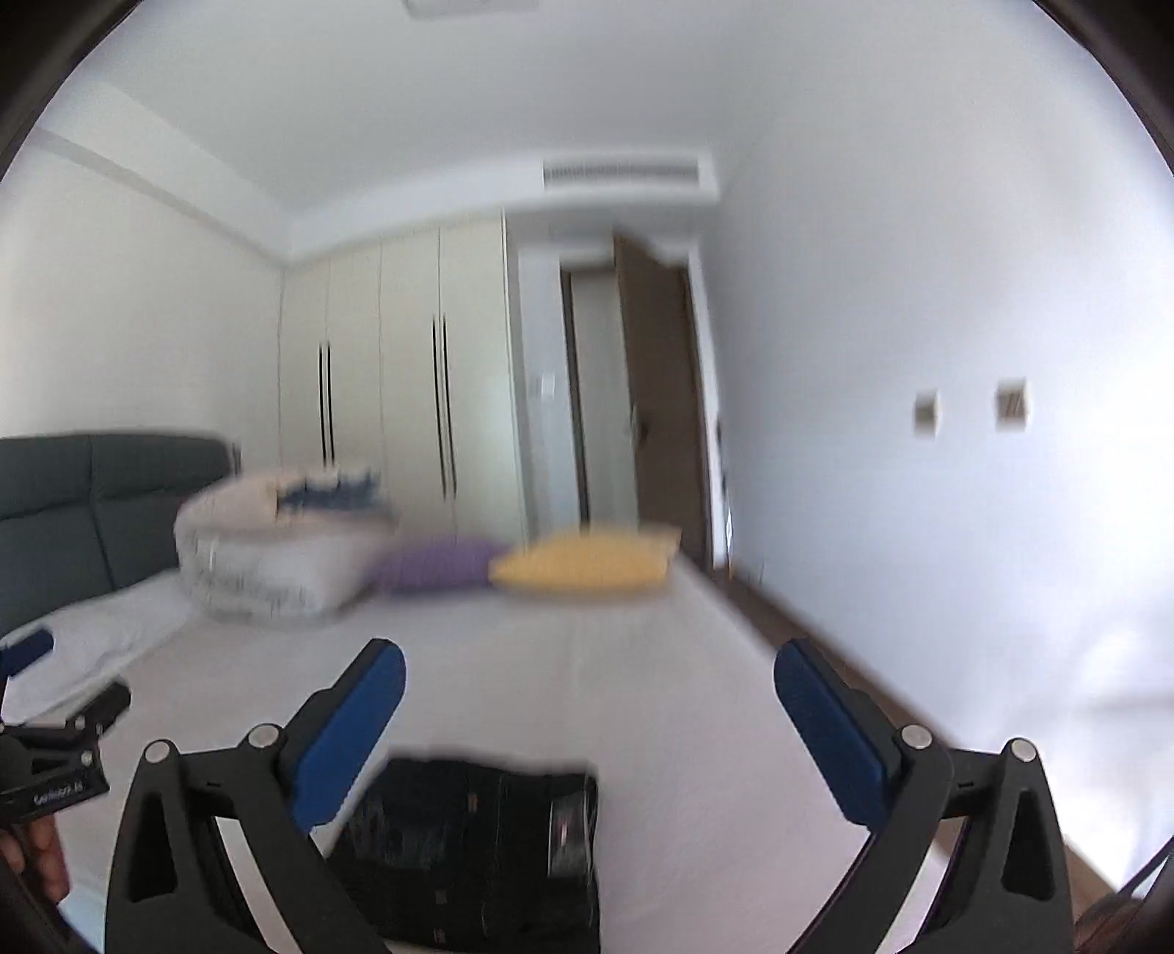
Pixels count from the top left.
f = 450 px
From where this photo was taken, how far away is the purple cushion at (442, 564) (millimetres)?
1158 mm or so.
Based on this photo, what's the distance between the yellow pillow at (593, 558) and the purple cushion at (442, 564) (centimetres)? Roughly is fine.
Roughly 42 cm in a straight line.
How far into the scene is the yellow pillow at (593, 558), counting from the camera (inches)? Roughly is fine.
Somewhere near 41 in.
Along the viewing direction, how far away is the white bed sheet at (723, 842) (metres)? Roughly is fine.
About 0.30 m from the camera.
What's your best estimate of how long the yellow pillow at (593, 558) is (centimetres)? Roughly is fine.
Best guess, 42 cm.
